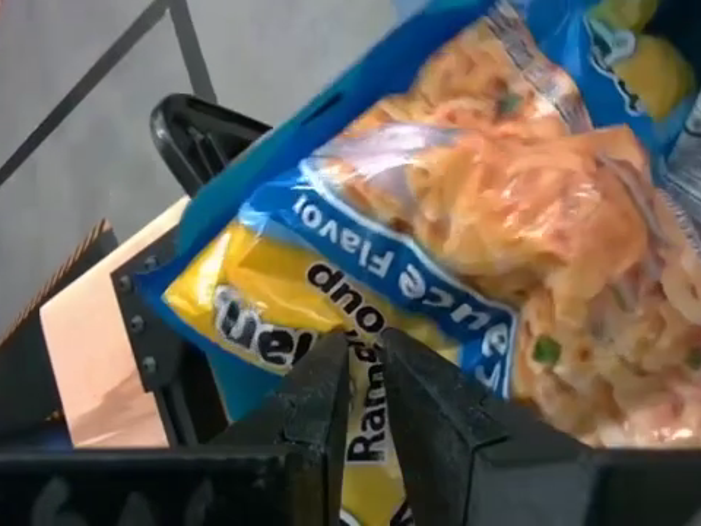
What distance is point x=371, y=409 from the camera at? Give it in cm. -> About 11.1 cm
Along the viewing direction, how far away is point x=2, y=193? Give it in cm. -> About 193.9 cm
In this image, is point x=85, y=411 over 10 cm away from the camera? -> Yes
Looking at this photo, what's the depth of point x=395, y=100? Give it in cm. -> About 12.4 cm
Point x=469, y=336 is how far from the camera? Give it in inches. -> About 4.4 in
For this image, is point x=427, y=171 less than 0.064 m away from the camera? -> No
